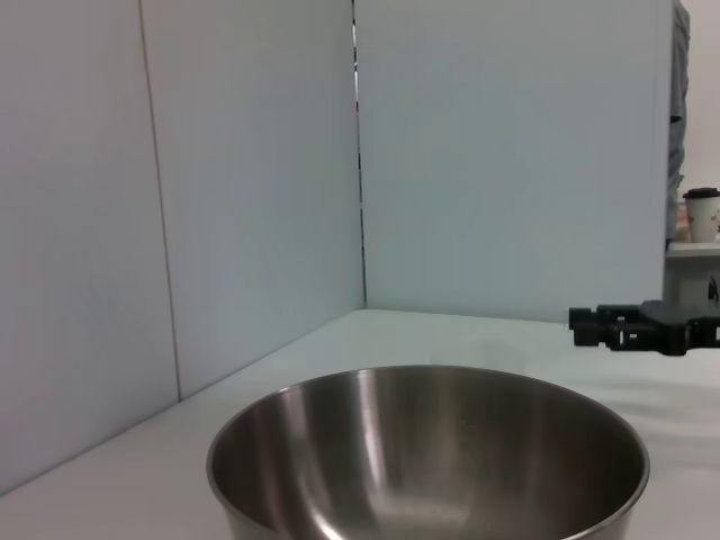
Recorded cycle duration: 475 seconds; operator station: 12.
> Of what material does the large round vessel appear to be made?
Brushed stainless steel
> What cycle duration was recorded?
The recorded cycle duration was 475 seconds.
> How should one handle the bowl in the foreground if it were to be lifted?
It should be gripped firmly by its rim and kept level while it is raised.
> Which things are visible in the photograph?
The photograph shows a bowl, a white work surface, pale upright panels, a black mechanical device, a lidded cup and part of a grey garment.
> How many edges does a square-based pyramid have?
Eight edges
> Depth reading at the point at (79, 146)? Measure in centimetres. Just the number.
54.2
